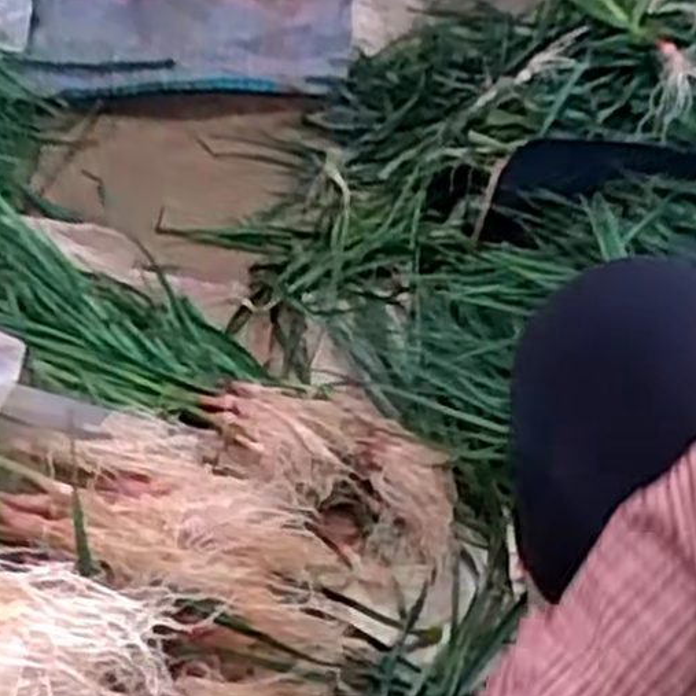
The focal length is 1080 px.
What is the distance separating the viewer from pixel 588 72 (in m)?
1.361

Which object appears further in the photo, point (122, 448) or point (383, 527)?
point (383, 527)

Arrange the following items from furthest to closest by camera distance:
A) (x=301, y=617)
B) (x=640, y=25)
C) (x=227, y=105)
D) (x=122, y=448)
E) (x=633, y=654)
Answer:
(x=227, y=105) → (x=640, y=25) → (x=122, y=448) → (x=301, y=617) → (x=633, y=654)

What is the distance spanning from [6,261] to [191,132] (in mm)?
519

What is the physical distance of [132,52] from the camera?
158.5cm

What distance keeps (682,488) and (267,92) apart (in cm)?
132.0

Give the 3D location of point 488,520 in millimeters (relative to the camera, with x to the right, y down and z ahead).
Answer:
(126, 154, 942)

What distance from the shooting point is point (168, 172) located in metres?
1.494

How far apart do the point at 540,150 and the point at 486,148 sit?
5.49 inches

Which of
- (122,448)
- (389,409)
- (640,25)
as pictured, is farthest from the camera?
(640,25)

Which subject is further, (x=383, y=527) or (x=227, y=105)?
(x=227, y=105)

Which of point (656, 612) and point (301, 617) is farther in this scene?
point (301, 617)

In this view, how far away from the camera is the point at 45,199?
4.715ft

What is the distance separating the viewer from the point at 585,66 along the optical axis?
1368mm

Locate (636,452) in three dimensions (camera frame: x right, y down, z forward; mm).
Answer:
(153, 55, 553)

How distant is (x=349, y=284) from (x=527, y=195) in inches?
8.90

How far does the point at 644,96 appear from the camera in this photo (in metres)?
1.324

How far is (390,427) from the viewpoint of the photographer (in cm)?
101.6

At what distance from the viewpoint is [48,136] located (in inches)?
59.71

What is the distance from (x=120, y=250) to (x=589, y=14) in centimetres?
68.9

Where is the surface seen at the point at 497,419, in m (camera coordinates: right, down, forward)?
(0.131, 0.063, 0.924)

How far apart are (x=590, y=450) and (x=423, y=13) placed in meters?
1.478

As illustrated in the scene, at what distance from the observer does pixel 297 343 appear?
47.24 inches
